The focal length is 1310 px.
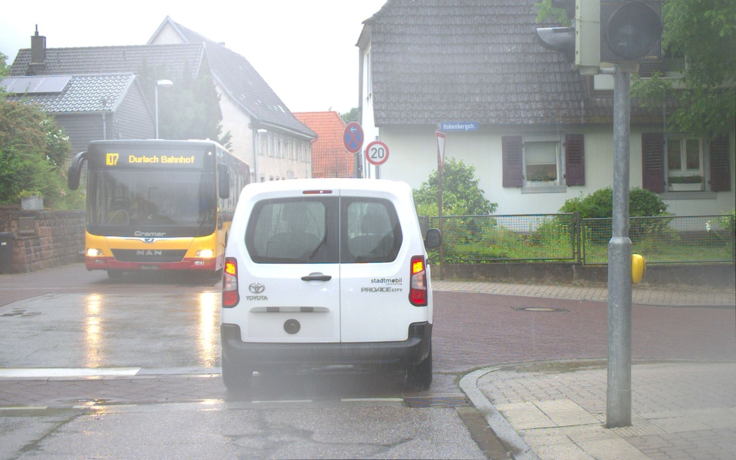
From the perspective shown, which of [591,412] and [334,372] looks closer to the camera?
[591,412]

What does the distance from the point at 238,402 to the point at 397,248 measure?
1.78 metres

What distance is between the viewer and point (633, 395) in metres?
10.3

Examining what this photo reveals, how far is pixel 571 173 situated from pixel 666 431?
2450 centimetres

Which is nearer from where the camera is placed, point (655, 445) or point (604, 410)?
point (655, 445)

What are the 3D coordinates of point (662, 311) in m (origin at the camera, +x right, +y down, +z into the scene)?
(4.35, 1.26, 19.27)

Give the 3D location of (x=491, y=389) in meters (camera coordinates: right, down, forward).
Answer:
(1.07, 1.39, 11.21)

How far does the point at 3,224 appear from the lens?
32522 mm

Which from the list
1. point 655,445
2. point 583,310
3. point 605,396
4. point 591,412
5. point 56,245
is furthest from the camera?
point 56,245

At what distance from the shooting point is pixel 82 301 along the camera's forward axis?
1932 centimetres

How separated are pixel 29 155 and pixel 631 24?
16024 millimetres

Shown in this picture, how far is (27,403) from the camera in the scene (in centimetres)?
1086

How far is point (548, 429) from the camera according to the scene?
356 inches

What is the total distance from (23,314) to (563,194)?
17.7m

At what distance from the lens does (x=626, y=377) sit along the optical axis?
1195 centimetres

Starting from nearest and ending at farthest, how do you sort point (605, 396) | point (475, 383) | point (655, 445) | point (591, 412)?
point (655, 445) → point (591, 412) → point (605, 396) → point (475, 383)

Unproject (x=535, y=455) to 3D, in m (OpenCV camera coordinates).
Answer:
(1.05, 1.41, 8.13)

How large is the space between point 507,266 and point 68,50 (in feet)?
153

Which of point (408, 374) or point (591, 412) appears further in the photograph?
point (408, 374)

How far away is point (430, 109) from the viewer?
106 ft

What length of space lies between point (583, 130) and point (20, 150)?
1507cm

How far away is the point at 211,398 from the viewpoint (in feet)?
34.9

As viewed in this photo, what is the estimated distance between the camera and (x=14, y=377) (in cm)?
1222
